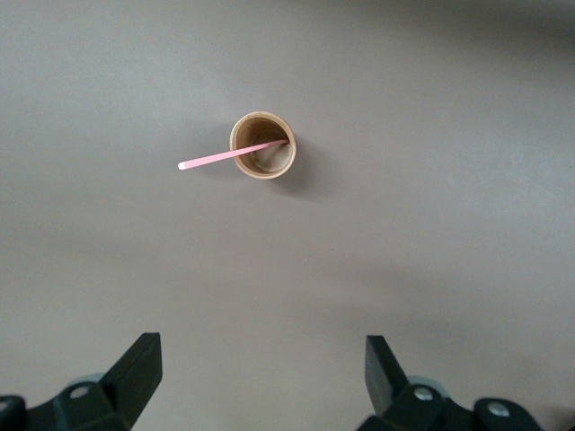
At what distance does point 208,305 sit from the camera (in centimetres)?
59.0

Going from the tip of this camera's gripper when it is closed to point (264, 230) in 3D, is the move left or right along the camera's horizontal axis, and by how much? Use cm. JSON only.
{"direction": "left", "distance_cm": 3.0}

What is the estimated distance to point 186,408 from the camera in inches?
24.41

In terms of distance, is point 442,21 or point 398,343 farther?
point 398,343

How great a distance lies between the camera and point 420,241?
560 millimetres

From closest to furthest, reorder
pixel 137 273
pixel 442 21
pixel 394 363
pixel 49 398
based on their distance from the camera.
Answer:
pixel 394 363
pixel 442 21
pixel 137 273
pixel 49 398

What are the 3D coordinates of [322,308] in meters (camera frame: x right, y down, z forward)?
(0.056, 0.154, 0.583)

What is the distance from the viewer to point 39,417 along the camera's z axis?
101 millimetres

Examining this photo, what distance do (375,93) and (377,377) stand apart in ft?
1.581

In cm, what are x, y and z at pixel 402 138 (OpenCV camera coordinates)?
(17.4, -12.1, 53.8)

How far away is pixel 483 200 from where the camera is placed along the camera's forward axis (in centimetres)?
54.7

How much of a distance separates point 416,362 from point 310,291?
0.727ft

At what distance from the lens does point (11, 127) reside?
55.6 centimetres

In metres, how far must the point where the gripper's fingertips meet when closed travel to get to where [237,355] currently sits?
0.480

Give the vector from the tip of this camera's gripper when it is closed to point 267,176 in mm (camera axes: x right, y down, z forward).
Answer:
(-17, -109, 264)

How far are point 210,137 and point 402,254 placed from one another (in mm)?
360

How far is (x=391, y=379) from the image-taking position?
114 mm

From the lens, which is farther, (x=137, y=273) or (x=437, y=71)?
(x=137, y=273)

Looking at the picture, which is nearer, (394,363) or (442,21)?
(394,363)

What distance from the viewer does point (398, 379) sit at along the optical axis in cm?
11.4

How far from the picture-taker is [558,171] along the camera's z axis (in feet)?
1.760

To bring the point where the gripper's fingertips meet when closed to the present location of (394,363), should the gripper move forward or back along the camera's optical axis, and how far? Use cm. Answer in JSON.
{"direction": "back", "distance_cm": 4.2}

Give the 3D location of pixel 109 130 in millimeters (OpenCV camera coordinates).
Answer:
(-288, -138, 551)

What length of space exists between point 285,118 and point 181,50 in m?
0.189

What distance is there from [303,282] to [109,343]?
0.360m

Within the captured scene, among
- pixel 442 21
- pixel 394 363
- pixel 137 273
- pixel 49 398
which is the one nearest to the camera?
pixel 394 363

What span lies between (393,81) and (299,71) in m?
0.143
